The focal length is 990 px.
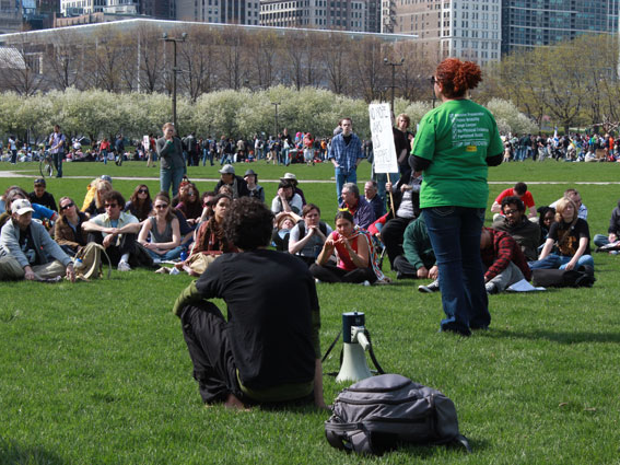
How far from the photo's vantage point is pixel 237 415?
216 inches

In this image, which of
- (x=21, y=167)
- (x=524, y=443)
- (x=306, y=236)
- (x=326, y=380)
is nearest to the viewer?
(x=524, y=443)

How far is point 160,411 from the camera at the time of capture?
5.63 metres

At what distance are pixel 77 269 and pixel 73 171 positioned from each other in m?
30.8

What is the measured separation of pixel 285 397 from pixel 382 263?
324 inches

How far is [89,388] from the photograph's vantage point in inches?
244

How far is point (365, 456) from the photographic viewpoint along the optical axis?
4771mm

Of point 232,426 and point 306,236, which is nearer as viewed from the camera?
point 232,426

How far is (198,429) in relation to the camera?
5250 millimetres

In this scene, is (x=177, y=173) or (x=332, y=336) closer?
(x=332, y=336)

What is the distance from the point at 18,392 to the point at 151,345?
5.40 feet

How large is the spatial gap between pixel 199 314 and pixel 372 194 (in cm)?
946

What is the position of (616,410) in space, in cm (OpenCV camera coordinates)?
(175, 102, 564)

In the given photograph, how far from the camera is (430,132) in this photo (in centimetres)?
759

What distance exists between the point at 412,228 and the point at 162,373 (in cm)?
578

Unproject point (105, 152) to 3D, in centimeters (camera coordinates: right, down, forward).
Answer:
(-1209, -472, 5820)

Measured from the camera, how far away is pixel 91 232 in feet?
43.7

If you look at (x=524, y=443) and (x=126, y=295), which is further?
(x=126, y=295)

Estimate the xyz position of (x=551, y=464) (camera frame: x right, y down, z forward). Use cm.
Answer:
(115, 110, 469)

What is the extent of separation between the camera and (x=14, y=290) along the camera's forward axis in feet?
34.9

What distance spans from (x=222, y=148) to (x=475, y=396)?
57649mm

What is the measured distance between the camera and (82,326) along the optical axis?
27.7 ft

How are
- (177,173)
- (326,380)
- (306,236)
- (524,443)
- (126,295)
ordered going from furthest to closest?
(177,173) > (306,236) > (126,295) > (326,380) > (524,443)
